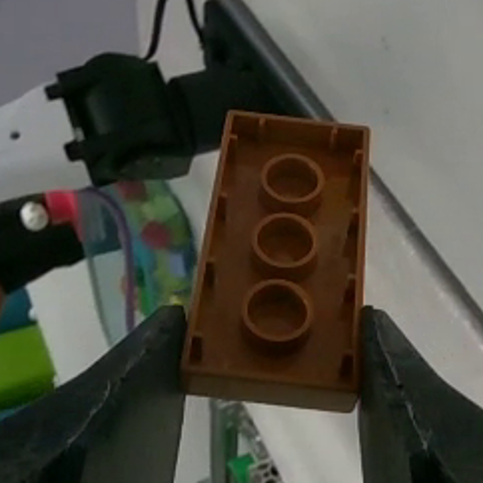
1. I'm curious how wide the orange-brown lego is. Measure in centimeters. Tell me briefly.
Maybe 3.2cm.
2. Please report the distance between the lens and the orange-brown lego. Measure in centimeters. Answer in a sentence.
The camera is 14.9cm from the orange-brown lego.
